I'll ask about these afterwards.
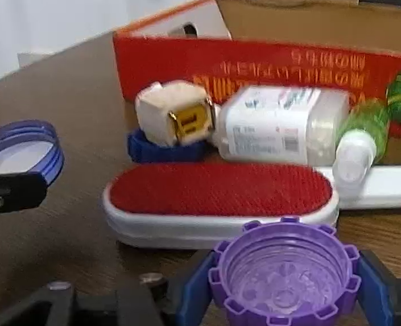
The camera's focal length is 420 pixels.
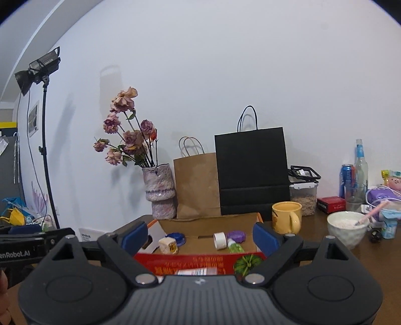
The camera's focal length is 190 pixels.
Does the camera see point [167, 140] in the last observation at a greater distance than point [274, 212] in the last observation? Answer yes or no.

yes

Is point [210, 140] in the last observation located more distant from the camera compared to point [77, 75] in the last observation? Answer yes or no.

no

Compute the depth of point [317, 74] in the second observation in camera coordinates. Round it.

Approximately 56 centimetres.

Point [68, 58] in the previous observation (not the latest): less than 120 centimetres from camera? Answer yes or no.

yes

